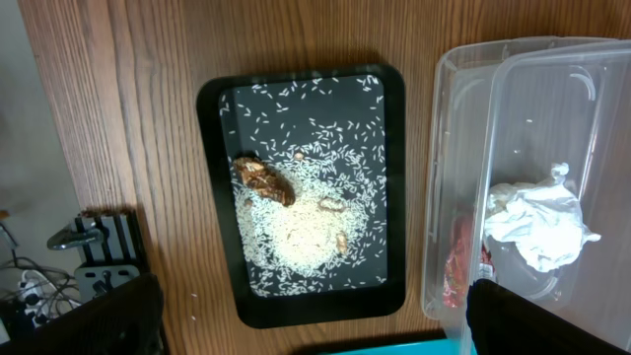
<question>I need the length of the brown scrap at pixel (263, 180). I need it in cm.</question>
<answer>7.4 centimetres</answer>
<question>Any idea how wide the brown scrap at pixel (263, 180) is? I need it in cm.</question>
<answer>2.7 centimetres</answer>
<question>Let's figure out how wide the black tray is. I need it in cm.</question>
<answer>20.5 centimetres</answer>
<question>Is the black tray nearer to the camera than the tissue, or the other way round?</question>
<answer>the tissue</answer>
